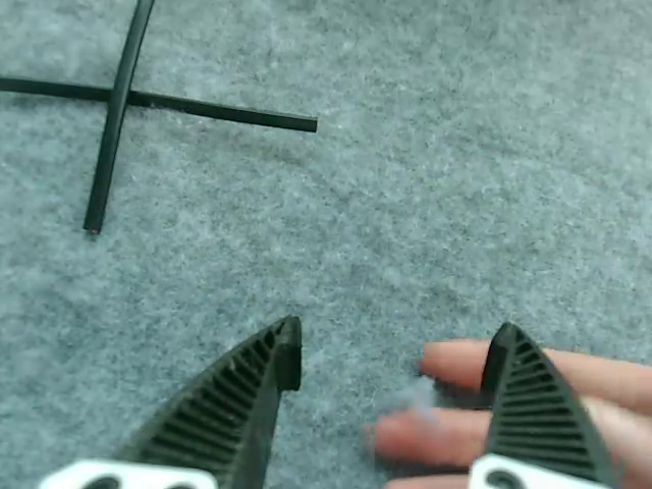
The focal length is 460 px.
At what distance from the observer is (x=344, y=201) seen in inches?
6.60

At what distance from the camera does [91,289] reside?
0.142 meters

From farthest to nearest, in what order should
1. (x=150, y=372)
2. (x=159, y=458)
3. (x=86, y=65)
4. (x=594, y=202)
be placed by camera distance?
(x=594, y=202), (x=86, y=65), (x=150, y=372), (x=159, y=458)

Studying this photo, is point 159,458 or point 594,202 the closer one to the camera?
point 159,458

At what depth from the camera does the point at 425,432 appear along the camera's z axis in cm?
13.4

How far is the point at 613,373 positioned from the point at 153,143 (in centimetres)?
16.2

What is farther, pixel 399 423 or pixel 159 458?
pixel 399 423

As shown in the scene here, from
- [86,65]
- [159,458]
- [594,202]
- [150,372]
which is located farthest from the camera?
[594,202]

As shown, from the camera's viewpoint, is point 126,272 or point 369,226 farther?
point 369,226

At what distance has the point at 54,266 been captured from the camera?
14.2 cm

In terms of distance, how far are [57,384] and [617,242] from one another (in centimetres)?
20.8

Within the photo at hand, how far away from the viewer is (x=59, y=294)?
14.0 centimetres

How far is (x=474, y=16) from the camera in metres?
0.211

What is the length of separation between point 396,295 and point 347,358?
2.8 centimetres

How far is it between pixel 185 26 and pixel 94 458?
0.152 meters

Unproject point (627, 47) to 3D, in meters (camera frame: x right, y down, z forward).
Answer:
(0.143, -0.098, 0.226)

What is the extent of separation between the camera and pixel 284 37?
185mm

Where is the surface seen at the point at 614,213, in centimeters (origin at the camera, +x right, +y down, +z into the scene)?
(11.6, -1.3, 19.3)

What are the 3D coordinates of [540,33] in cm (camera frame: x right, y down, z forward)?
(9.6, -10.0, 21.7)

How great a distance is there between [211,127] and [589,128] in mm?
162

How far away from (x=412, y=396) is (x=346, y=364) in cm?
2.4

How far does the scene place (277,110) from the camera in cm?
17.4

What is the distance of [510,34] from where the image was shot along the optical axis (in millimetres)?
213
